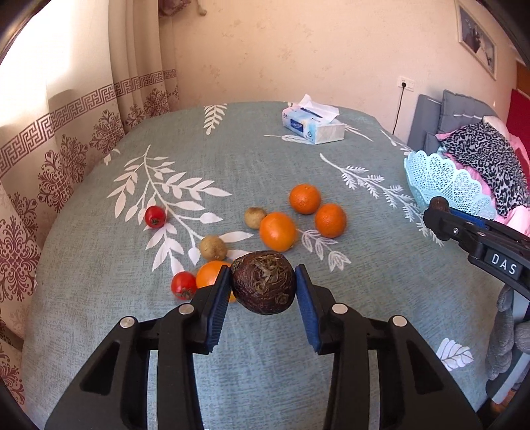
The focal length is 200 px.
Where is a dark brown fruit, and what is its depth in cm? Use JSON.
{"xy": [263, 285], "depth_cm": 10.4}
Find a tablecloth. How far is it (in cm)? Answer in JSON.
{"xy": [232, 158], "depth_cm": 34.5}
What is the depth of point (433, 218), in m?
0.129
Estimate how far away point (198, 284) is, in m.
0.163
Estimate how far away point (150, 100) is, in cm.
62.6
